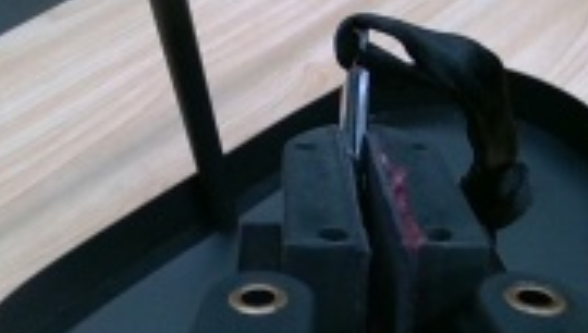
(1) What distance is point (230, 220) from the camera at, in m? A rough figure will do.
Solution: 0.31 meters
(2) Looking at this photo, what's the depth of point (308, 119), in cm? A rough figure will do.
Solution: 32 centimeters
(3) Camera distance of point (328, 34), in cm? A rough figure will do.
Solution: 40 centimeters
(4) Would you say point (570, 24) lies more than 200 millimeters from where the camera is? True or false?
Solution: true
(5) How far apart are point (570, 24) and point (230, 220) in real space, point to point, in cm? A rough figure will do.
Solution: 22 centimeters
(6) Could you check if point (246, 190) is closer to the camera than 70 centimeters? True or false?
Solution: true
